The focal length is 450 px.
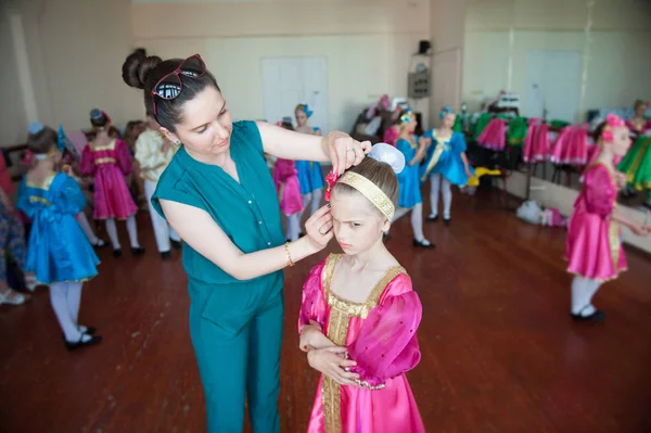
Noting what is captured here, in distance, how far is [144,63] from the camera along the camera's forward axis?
4.10 feet

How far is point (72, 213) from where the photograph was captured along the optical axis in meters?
2.85

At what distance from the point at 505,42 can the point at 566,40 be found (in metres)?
1.27

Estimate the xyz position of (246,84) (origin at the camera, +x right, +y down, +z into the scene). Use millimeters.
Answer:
(-1704, -2867, 9656)

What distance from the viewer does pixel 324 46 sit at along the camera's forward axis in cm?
958

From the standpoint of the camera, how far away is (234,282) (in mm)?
1356

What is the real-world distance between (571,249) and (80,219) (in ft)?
14.8

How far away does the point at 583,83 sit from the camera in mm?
6234

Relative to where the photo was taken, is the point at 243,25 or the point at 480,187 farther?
the point at 243,25

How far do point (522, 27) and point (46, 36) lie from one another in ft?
23.1

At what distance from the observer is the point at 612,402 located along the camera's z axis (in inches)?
86.6

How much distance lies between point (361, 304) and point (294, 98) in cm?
905

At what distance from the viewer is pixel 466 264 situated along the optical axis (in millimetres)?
4023

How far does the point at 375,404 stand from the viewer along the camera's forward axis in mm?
1314

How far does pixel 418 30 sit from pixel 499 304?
7.94 m

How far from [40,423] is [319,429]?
164 cm

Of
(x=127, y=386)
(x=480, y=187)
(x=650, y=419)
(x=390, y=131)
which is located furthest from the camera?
(x=480, y=187)

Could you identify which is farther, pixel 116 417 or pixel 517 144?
pixel 517 144

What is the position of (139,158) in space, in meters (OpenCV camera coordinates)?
(-1.77, -0.55, 4.24)

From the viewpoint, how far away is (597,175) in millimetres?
2621

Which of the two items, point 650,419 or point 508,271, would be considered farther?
point 508,271

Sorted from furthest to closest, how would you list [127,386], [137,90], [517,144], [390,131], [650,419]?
[517,144] → [390,131] → [127,386] → [650,419] → [137,90]

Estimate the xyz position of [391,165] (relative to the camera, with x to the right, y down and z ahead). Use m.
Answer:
(0.18, -0.14, 1.21)
